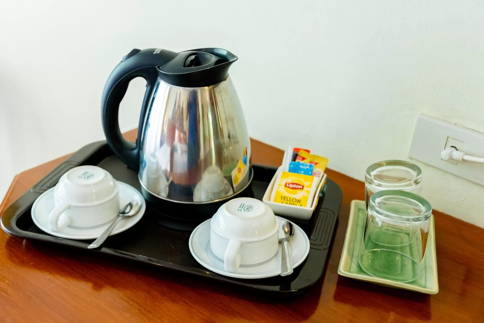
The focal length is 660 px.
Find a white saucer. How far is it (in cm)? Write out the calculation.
Location: (246, 272)
Opposite edges: (190, 252), (306, 255)
Size in the image = sqrt((306 - 190)**2 + (255 - 252)**2) = 116 px
Physical size ~ 14.2 cm
Depth = focal length * physical size / size in the image = 660 * 14.2 / 116 = 80.8 cm
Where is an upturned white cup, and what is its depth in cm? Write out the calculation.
Location: (244, 233)
Opposite edges: (224, 268), (262, 202)
Size in the image = sqrt((262 - 224)**2 + (268 - 202)**2) = 76 px
Physical size ~ 8.9 cm
Depth = focal length * physical size / size in the image = 660 * 8.9 / 76 = 77.3 cm
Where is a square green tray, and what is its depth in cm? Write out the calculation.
Location: (354, 252)
Opposite edges: (344, 237), (437, 281)
Size in the image = sqrt((437 - 344)**2 + (281 - 237)**2) = 103 px
Physical size ~ 12.8 cm
Depth = focal length * physical size / size in the image = 660 * 12.8 / 103 = 82.0 cm
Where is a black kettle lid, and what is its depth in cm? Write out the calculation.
Location: (197, 67)
Opposite edges: (158, 75), (237, 58)
Size in the image = sqrt((237 - 158)**2 + (75 - 58)**2) = 81 px
Physical size ~ 10.0 cm
Depth = focal length * physical size / size in the image = 660 * 10.0 / 81 = 81.5 cm
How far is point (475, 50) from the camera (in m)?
0.83
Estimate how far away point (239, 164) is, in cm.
88.5
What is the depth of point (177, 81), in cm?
82.1
